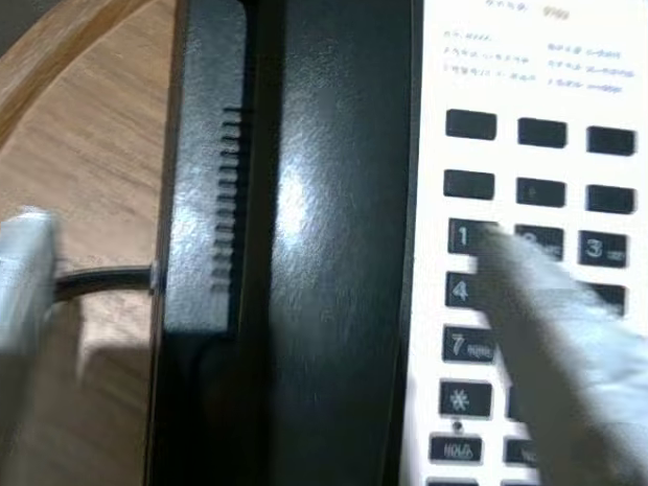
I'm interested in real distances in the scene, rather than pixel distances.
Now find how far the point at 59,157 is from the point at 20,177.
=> 1.2 centimeters
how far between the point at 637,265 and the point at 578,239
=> 1.9 centimeters
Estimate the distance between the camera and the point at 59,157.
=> 18.8 centimeters
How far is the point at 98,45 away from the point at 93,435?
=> 11.2 centimeters
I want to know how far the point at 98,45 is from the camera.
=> 19.4 centimeters
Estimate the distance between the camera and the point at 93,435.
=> 17.7 centimeters
